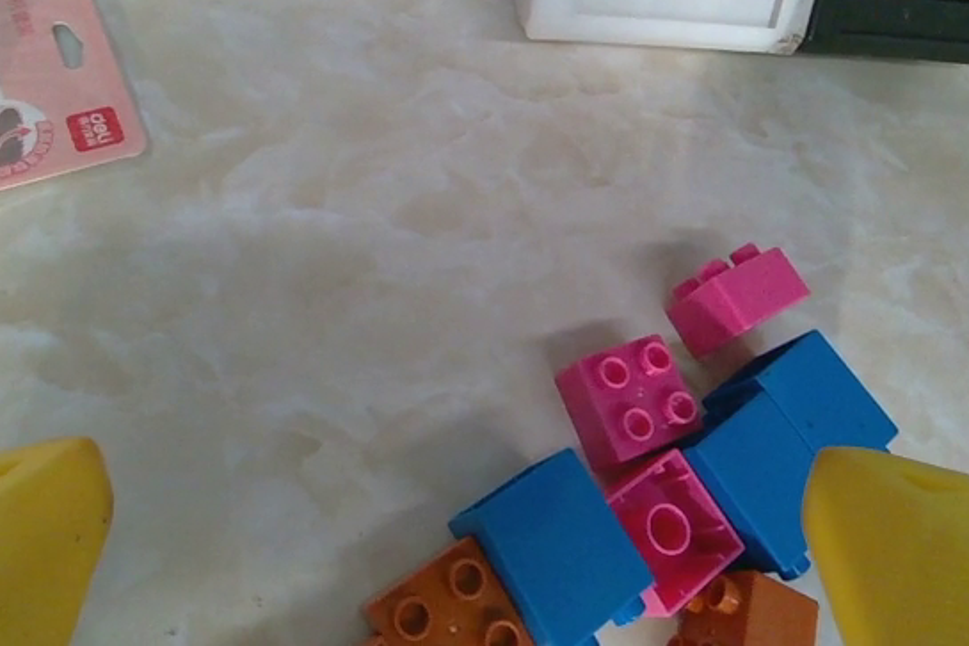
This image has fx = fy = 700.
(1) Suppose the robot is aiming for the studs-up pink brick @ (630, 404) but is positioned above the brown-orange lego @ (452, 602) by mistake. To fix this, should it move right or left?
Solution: right
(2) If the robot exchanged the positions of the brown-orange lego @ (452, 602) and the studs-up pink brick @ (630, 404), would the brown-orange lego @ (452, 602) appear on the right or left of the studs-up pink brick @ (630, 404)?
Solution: right
